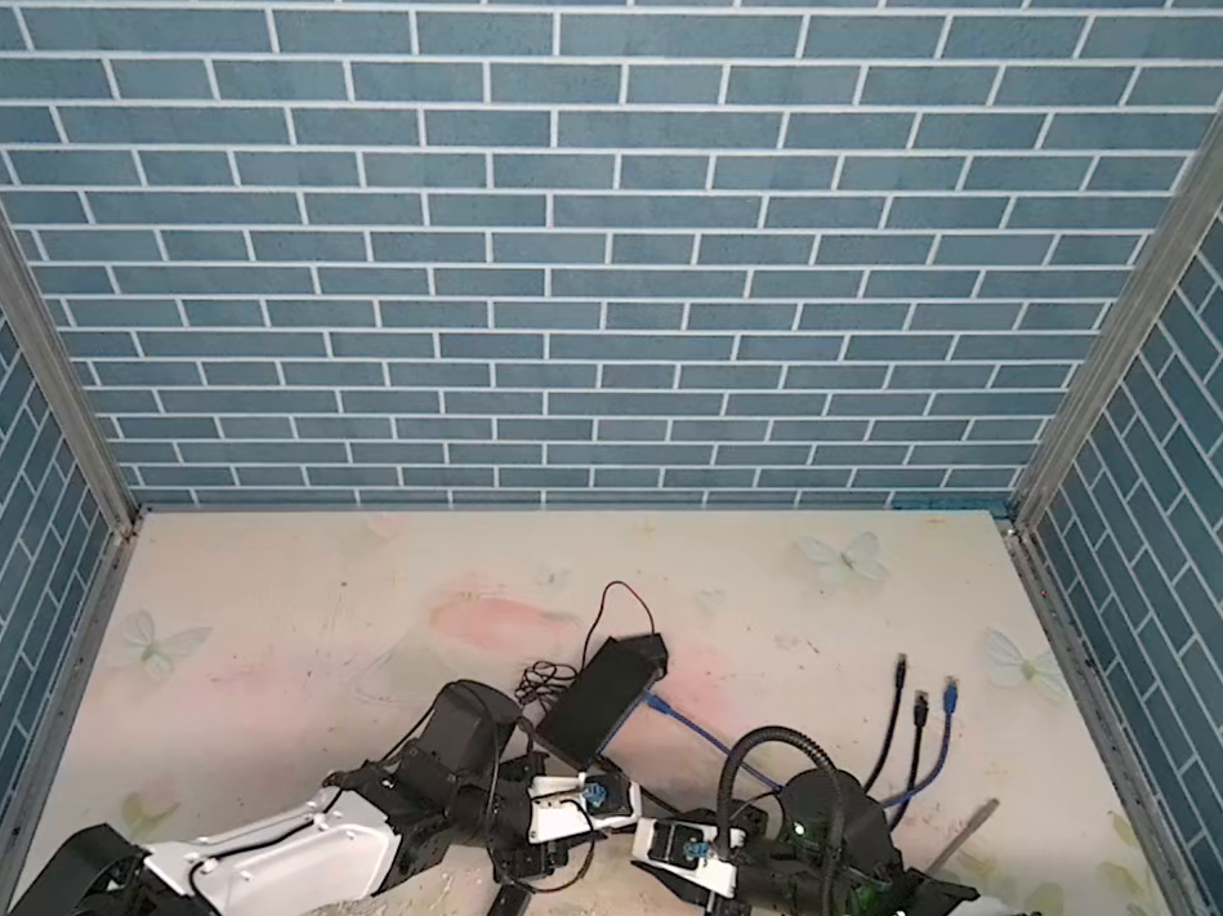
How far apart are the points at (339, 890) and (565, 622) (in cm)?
56.7
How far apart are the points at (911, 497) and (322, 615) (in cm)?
78.9
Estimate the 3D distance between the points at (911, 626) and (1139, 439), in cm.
31.7
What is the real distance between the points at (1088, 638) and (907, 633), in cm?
24.3
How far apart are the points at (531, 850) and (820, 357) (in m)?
0.671
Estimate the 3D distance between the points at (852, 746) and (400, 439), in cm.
65.3
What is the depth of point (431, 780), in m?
0.700
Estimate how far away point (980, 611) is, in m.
1.145
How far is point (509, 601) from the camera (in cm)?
115.5
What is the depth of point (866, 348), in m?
1.095
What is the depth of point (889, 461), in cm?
123.1
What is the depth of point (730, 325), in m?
1.066
